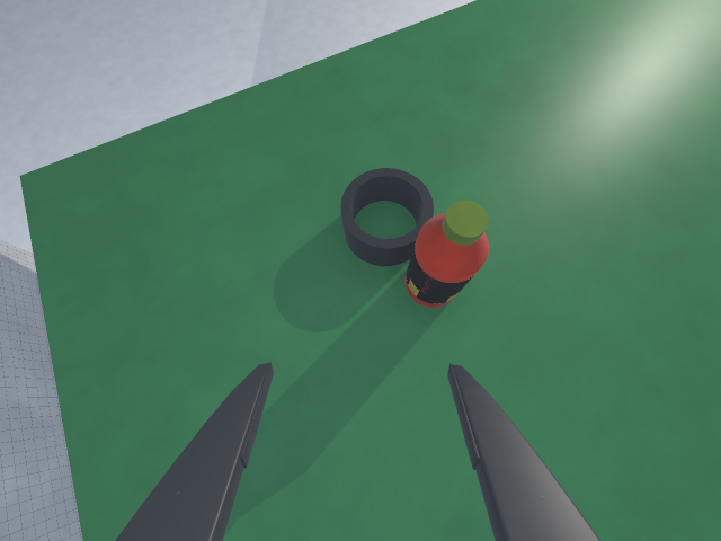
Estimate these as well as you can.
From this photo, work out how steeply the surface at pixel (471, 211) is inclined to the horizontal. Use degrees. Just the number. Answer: 0
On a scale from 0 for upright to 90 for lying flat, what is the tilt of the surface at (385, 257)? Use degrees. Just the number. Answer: 0
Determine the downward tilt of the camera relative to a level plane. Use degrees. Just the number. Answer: 69
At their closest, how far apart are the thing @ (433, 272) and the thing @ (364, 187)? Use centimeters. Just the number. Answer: 0.6
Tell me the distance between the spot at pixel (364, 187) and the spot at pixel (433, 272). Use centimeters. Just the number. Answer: 14.4
